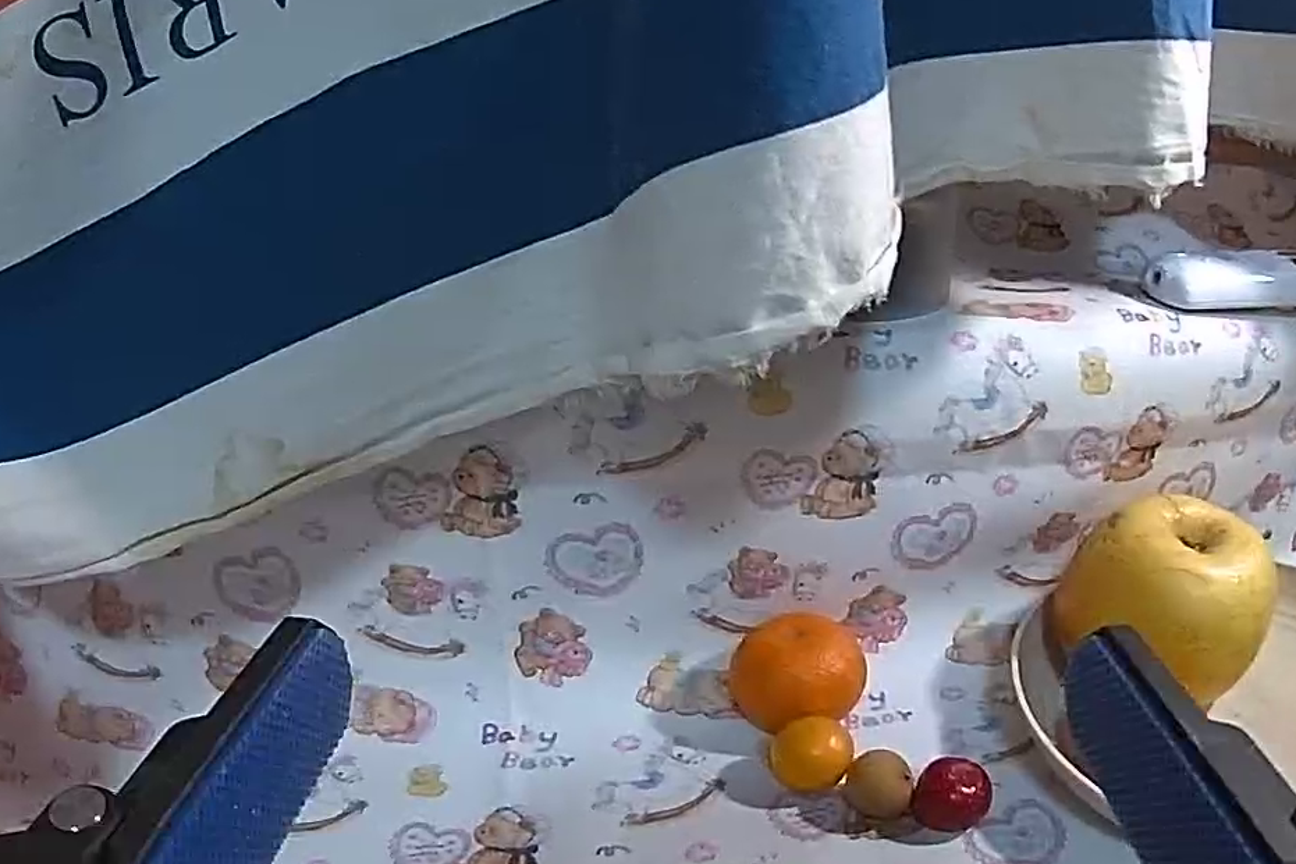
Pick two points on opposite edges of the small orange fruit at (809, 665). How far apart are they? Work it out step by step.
True span ≈ 5.1 cm
Endpoints: (729, 684), (863, 654)
Span in the image = √((863 − 729)² + (684 − 654)²) = 137 px
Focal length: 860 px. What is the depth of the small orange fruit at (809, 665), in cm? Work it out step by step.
Depth = focal length × true span ÷ span in the image = 860 × 5.1 ÷ 137 = 32.0 cm
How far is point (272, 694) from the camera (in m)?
0.088
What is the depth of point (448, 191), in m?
0.226
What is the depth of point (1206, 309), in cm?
32.3
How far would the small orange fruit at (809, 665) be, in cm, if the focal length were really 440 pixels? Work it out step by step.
Depth = focal length × true span ÷ span in the image = 440 × 5.1 ÷ 137 = 16.4 cm
